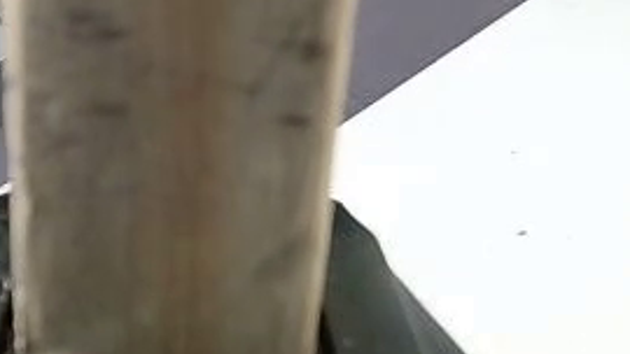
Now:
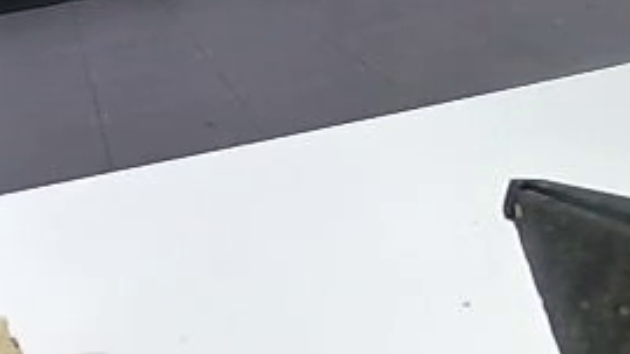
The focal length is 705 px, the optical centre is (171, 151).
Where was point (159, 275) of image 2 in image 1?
hidden
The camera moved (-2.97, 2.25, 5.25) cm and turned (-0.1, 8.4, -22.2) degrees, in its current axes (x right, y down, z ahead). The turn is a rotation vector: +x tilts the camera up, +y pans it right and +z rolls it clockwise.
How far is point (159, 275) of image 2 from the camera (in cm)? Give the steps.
Same point in image 1: hidden, so can't triangulate
Depth by eye ≈ 32.5 cm
